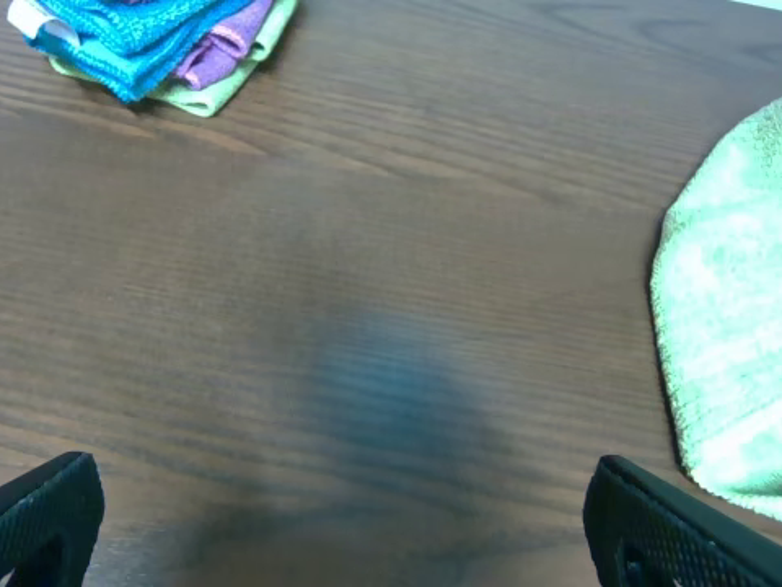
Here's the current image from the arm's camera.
Operator: As the image shows it, is the green cloth at 753,282 left or right of the blue cloth at 134,72?
Robot: right
Operator: Looking at this image, is the green cloth at 753,282 placed to the right or the left of the purple cloth at 222,49?
Robot: right
Operator: Which vertical direction in the image is the green cloth at 753,282 from the blue cloth at 134,72? Answer up or down.
Robot: down
Operator: Does a forward translation of 100 millimetres leave the gripper's fingertips short of the point level with the blue cloth at 134,72?
Robot: yes
